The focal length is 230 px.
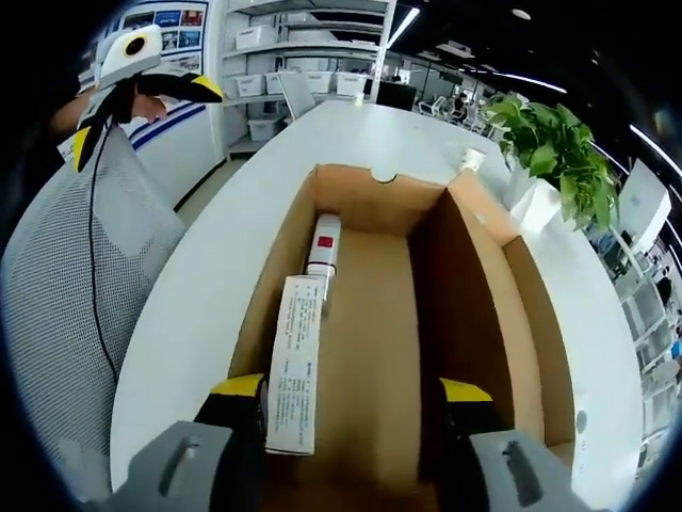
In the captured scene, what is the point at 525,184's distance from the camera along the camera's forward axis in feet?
1.155

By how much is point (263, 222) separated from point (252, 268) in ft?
0.267

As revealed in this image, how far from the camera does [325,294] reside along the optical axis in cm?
20.4

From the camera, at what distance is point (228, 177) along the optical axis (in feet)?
5.658

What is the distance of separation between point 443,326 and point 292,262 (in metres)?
0.147

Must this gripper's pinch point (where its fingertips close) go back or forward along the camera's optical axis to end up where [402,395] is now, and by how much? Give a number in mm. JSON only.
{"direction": "forward", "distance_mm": 45}

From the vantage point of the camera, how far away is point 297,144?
47.8 cm

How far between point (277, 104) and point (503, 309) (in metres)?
2.973

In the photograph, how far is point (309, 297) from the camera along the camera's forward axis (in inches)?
5.80

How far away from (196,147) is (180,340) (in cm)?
204.6

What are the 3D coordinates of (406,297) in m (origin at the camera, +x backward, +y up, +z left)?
(-0.238, -0.023, -0.060)

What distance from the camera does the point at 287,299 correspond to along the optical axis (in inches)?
5.61

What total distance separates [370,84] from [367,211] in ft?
7.158

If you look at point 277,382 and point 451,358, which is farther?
point 451,358

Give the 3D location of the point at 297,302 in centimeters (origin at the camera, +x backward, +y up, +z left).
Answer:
(-14.2, -1.7, 3.4)

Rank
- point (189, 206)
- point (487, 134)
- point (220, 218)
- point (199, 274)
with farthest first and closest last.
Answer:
point (487, 134), point (189, 206), point (220, 218), point (199, 274)

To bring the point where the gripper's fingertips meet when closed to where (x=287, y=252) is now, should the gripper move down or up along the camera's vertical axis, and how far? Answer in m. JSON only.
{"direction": "up", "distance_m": 0.073}

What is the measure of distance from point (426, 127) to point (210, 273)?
1082 mm

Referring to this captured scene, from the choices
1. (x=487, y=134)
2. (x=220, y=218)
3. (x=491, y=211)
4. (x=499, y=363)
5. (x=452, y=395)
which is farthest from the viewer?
(x=487, y=134)

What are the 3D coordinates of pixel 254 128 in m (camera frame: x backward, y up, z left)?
(-1.824, 1.540, 1.012)

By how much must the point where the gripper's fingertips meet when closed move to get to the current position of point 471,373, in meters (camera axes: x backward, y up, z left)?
(-0.009, -0.016, -0.077)

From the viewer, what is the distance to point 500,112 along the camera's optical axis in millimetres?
317

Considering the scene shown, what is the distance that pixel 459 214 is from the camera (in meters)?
0.199

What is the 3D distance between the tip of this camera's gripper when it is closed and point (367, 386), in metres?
0.061

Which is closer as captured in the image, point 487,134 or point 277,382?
point 277,382

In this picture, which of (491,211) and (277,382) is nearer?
(277,382)

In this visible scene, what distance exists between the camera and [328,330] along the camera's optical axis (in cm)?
20.3
